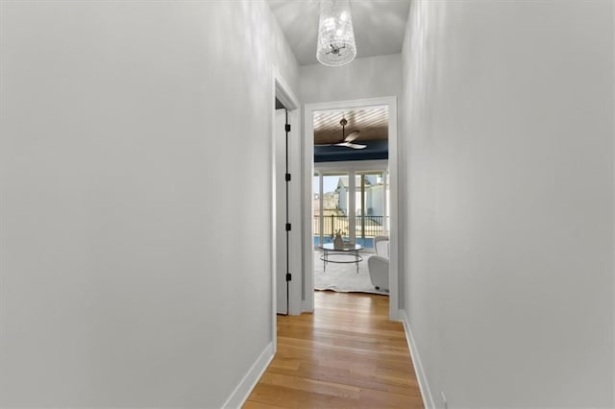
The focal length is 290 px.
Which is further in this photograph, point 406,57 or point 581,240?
point 406,57

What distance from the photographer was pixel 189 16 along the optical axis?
4.41 ft

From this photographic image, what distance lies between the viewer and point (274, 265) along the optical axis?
95.8 inches

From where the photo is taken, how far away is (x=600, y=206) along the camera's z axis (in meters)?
0.45

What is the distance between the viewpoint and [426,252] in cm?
186

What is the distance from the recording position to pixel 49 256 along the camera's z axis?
0.75 m

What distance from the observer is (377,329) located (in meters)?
2.90

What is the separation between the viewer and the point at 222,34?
163 centimetres

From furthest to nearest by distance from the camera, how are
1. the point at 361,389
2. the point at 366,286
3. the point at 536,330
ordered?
1. the point at 366,286
2. the point at 361,389
3. the point at 536,330

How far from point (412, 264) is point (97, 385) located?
226cm

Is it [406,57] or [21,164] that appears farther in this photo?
[406,57]

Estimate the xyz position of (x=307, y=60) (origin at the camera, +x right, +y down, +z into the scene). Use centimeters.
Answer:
(-1, -162, 327)

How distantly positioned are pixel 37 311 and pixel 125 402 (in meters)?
0.48

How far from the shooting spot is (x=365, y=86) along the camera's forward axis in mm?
3256

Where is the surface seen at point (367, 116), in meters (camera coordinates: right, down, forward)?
(1.10, -1.61, 5.34)

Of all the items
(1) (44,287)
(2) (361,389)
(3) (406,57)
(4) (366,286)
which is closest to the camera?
(1) (44,287)

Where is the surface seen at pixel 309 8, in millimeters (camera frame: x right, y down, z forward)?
(20, -1670, 2482)

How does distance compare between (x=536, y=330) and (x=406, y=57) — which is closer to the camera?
(x=536, y=330)

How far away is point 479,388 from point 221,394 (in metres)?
1.29

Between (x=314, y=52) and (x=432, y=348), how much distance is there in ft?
9.55

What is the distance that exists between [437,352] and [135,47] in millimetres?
1902

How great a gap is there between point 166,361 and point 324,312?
2.40 meters

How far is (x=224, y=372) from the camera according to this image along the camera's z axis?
1636 millimetres
